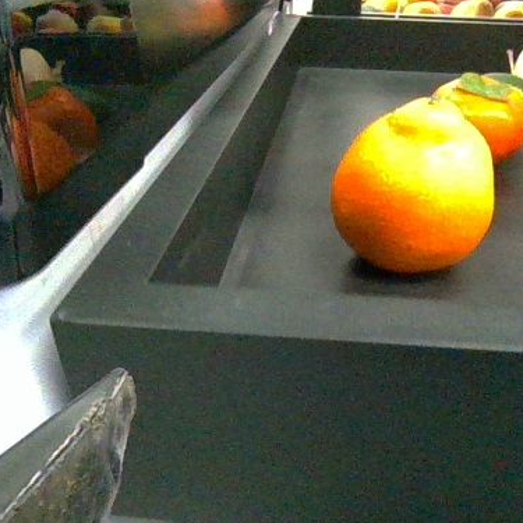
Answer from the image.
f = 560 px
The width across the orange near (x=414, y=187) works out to 9.3 cm.
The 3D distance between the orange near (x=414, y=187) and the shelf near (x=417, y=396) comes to 12.5 cm.
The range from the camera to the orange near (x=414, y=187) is 27.1 cm.
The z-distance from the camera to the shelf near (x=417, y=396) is 17.8 cm.
